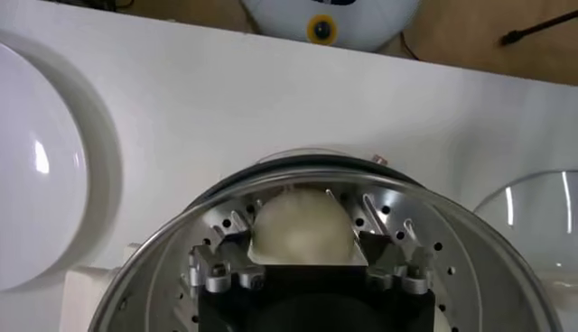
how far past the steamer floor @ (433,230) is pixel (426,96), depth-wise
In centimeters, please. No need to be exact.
13 centimeters

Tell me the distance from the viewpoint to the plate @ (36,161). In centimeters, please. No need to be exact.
37 centimeters

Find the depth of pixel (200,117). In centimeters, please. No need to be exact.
37 centimeters

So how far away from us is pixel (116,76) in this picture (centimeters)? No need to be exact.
36 centimeters

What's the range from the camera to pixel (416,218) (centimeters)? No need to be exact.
24 centimeters

